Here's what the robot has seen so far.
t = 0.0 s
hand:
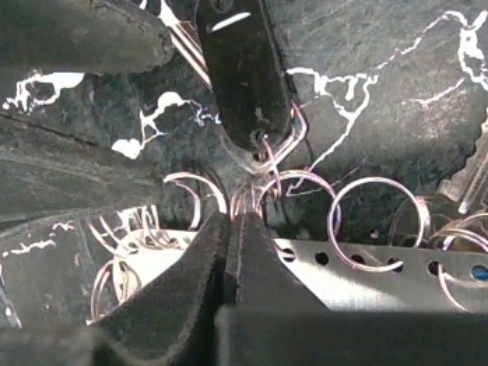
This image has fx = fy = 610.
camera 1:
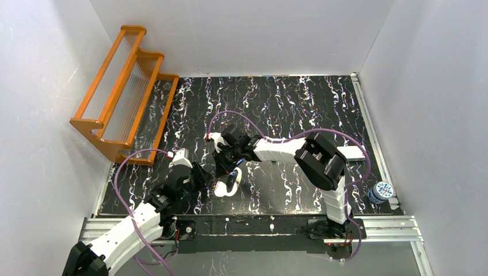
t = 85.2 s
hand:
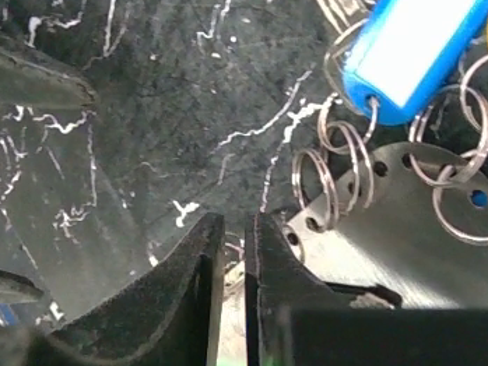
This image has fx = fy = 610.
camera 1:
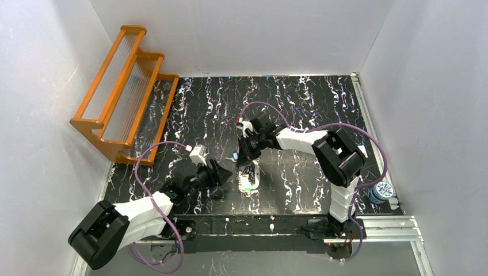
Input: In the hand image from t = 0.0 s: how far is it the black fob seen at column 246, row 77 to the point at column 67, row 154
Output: 0.062 metres
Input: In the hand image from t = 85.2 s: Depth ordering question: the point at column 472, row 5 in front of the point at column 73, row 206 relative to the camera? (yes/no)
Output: yes
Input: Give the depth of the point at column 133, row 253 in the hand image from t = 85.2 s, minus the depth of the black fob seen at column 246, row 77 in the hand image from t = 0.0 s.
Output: 0.082 metres
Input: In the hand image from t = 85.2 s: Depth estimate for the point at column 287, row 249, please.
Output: 0.115 metres
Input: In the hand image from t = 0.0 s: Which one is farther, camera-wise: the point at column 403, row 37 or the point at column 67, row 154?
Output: the point at column 403, row 37
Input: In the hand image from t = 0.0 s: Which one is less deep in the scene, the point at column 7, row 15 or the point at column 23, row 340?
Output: the point at column 23, row 340
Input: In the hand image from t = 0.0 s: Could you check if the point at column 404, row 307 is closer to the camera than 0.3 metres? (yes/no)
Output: yes
